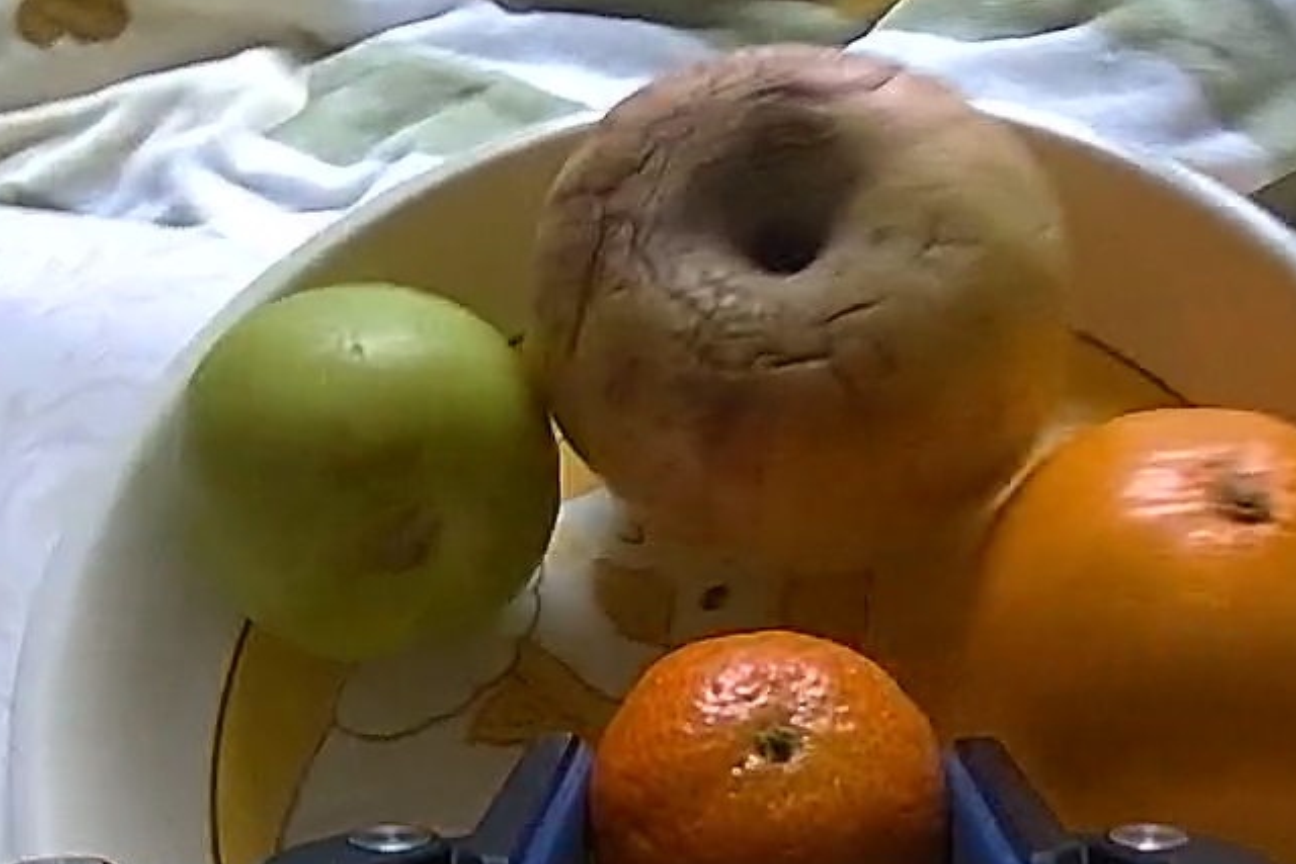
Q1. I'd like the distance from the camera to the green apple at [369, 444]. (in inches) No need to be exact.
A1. About 7 inches.

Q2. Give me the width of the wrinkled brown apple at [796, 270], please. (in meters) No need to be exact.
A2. Maybe 0.07 meters.

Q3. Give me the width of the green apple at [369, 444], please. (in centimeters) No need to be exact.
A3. Just about 5 centimeters.

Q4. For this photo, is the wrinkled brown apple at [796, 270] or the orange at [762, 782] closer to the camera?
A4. The orange is closer.

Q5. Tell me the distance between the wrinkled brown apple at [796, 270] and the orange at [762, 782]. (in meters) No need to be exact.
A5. Approximately 0.08 meters.

